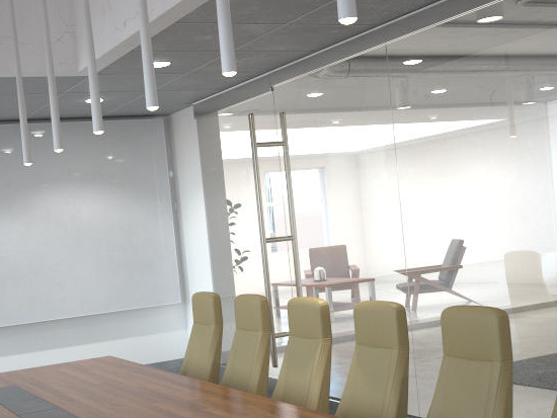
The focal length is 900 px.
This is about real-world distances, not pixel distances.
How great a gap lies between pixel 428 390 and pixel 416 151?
2.02 m

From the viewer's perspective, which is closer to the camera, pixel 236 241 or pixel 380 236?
pixel 380 236

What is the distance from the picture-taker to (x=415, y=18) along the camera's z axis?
24.3 ft

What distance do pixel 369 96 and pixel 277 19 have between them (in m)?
1.33

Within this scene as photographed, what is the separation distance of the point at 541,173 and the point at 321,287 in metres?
3.14

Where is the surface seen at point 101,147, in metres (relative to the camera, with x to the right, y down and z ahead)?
(-2.28, -0.80, 11.51)

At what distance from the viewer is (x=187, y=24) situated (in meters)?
6.99

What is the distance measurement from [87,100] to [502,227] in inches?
206

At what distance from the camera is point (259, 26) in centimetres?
734

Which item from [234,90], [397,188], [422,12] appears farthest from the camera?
[234,90]

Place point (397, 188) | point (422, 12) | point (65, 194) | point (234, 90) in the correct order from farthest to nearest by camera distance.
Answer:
1. point (65, 194)
2. point (234, 90)
3. point (397, 188)
4. point (422, 12)

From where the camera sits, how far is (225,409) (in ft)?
16.4

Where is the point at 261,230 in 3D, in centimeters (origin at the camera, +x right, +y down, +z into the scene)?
(-18, 23, 961)

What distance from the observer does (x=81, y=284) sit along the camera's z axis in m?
11.3

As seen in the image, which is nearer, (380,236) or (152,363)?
(380,236)

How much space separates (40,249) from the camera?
1103cm

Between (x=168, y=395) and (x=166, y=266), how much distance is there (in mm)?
6325

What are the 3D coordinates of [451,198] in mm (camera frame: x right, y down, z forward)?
(1364, -76, 7235)

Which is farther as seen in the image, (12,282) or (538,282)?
(12,282)

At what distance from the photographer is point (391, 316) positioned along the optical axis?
5.04 m

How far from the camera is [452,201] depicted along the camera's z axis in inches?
285

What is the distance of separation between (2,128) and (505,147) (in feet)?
21.6

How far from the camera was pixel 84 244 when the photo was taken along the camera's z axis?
1131 cm
